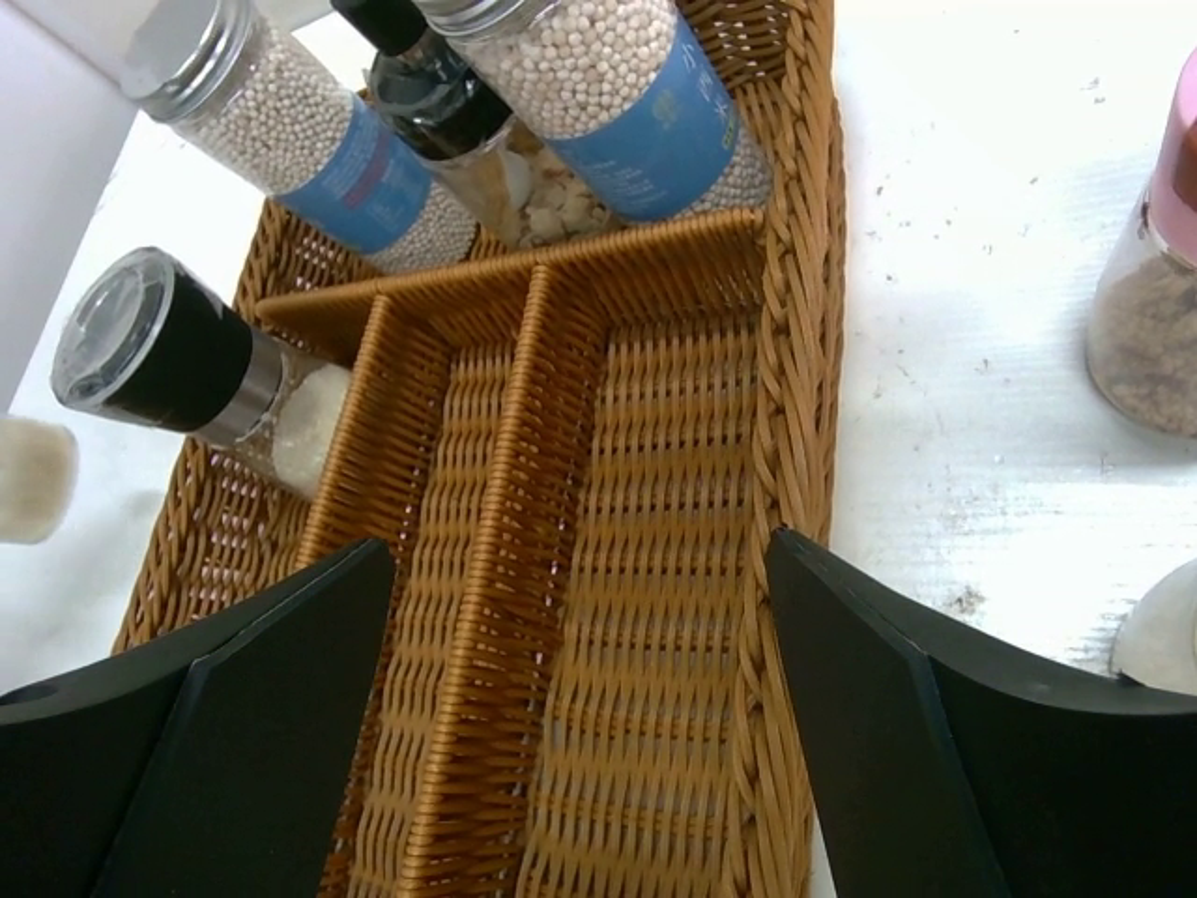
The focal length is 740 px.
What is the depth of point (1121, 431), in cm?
21.8
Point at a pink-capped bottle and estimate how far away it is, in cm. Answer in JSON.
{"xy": [1145, 307], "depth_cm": 18.1}
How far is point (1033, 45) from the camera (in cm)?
27.5
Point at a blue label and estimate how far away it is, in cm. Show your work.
Position in the image: (371, 188)
Endpoints: (331, 159), (413, 221)
Size in the image = √((413 - 331)² + (221 - 159)²) = 103 px
Real size ≈ 4.6 cm
Depth = focal length × real size / size in the image = 740 × 4.6 / 103 = 33.0 cm
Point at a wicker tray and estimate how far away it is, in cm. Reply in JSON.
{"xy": [584, 425], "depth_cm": 29.6}
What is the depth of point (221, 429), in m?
0.28
